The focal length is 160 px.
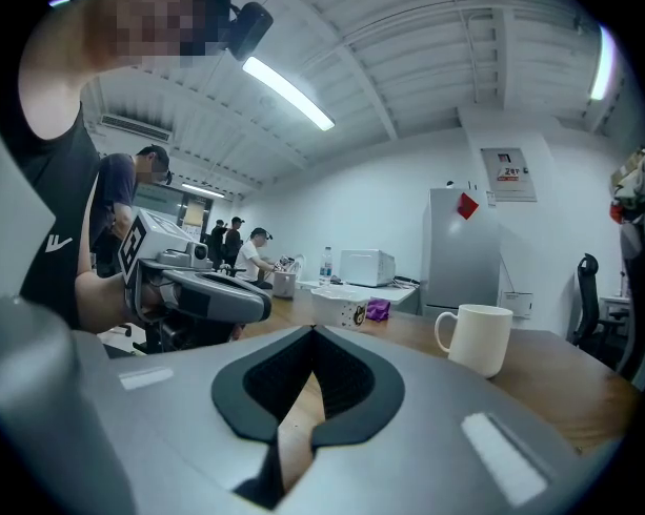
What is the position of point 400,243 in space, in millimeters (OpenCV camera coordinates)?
(826, -148, 1593)

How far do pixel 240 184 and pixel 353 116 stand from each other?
9.276 feet

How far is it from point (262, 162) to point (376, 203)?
234.7cm

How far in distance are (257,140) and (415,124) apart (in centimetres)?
218.0

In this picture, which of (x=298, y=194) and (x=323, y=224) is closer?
(x=323, y=224)

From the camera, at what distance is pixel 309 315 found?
39.9 centimetres

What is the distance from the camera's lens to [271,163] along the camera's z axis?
270.4 cm

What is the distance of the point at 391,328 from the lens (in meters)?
0.35

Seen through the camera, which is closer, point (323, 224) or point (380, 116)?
point (380, 116)

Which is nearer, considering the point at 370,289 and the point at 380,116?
the point at 370,289

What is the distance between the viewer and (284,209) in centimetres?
277.5

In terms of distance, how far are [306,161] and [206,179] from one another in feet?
8.62

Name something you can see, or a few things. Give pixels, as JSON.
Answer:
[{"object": "mug", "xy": [484, 337]}]

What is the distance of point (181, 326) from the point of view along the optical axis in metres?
0.12

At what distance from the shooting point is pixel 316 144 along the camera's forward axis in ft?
7.15

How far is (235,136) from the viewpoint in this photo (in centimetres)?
199.1

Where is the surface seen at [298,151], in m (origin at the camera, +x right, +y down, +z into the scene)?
(-0.401, -1.795, 2.372)

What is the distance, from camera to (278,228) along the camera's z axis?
2.82 metres
